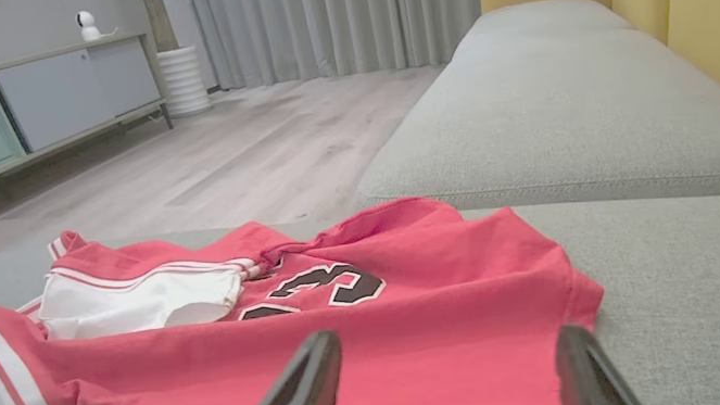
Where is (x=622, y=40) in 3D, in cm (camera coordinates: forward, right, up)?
(120.6, 59.0, 36.6)

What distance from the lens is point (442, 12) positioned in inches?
143.88

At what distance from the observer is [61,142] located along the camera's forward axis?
2.546 meters

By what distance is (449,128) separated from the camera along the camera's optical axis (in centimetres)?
76.7

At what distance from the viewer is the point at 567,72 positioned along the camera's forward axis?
37.07 inches

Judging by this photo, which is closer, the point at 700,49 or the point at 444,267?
the point at 444,267

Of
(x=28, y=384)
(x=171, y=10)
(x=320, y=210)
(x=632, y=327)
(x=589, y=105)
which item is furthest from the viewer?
(x=171, y=10)

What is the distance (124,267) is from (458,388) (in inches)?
11.78

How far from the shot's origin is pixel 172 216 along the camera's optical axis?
1.845 metres

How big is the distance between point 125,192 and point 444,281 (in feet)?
6.877

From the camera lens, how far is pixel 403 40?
12.473 feet

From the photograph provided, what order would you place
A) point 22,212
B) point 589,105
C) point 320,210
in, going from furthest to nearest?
point 22,212 > point 320,210 > point 589,105

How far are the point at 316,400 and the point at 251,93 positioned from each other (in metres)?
3.992

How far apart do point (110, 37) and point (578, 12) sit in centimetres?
214.5

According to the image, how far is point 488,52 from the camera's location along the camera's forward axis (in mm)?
1331

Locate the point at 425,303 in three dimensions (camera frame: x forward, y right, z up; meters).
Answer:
(0.279, 0.034, -0.053)

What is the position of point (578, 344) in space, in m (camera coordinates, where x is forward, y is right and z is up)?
(0.091, 0.040, -0.026)

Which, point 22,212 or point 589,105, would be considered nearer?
point 589,105

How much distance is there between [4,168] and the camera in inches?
89.98

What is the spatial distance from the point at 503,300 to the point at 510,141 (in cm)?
43.8

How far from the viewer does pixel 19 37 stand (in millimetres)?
2771

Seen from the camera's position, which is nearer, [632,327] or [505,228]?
[632,327]

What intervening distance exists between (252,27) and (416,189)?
370.7 cm
